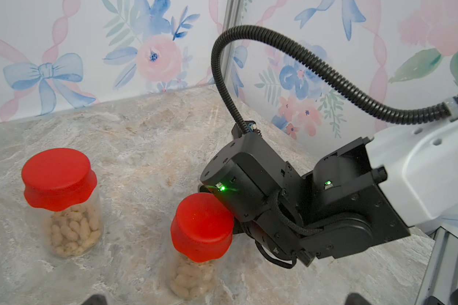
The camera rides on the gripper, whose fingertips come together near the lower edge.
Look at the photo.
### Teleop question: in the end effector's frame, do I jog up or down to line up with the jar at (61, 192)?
down

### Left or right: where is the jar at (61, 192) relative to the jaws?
left

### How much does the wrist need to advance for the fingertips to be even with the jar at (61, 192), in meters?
0.153

